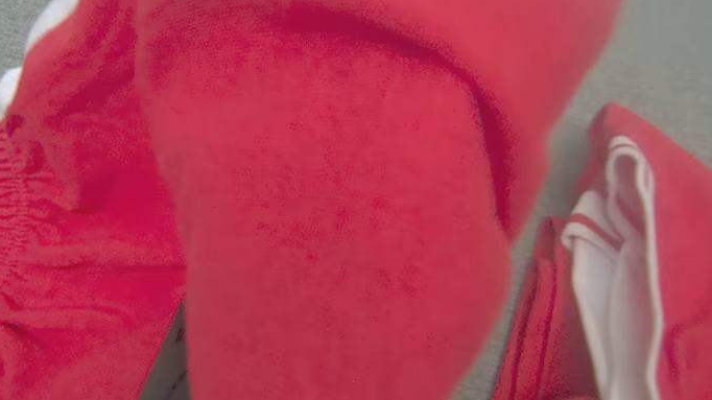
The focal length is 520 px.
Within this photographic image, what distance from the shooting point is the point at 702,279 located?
0.160 meters

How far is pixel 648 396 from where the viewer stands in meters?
0.136

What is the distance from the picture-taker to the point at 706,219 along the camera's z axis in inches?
6.58

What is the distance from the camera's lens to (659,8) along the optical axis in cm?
23.3

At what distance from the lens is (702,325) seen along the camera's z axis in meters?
0.154

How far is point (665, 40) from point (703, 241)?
0.317ft

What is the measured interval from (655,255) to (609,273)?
12mm

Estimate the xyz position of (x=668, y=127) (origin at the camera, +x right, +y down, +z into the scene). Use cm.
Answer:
(10.6, -2.5, 20.7)

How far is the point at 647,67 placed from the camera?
0.217 meters

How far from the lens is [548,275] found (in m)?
0.168

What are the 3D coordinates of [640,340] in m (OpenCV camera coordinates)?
(0.070, 0.036, 0.147)

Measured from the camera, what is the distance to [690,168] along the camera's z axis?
174 mm

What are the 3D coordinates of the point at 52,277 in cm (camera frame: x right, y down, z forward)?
(-8.3, 2.1, 12.8)

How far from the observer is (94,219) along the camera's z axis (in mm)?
129
